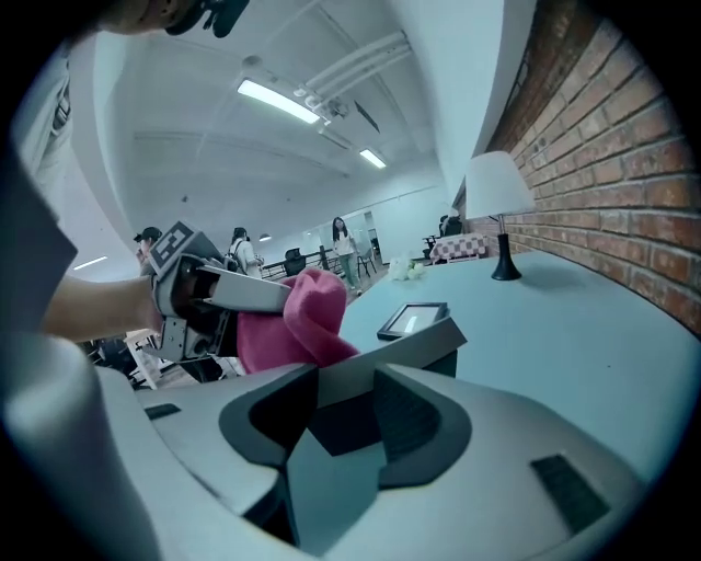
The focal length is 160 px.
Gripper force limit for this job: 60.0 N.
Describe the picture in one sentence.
A gripper's jaws are seen up close by a table with a lamp and a framed item, while another gripper holds a pink cloth and people stand in the room behind.
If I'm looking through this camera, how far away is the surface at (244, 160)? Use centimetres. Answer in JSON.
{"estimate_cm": 248}
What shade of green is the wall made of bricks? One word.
Reddish-brown.
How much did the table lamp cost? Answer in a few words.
Can't tell from the photo.
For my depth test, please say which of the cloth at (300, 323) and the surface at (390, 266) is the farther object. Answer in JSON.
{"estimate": "surface at (390, 266)"}
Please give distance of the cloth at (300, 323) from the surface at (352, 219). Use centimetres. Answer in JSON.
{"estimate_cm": 497}
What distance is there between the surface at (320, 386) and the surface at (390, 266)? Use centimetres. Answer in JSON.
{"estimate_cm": 68}
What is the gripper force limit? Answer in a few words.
60.0 N.
